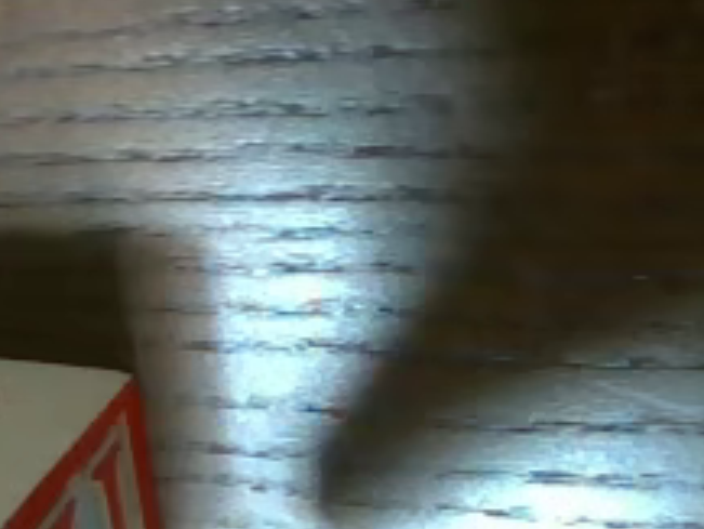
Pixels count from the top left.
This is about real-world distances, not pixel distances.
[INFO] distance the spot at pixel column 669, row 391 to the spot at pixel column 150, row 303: 2 inches.
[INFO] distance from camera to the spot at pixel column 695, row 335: 3 inches.
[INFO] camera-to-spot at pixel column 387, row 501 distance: 4 inches.
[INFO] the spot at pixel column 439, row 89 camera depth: 3 inches.
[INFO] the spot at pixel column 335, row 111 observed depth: 3 inches.
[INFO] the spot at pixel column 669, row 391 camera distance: 4 inches.
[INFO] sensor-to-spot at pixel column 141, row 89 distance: 4 inches.
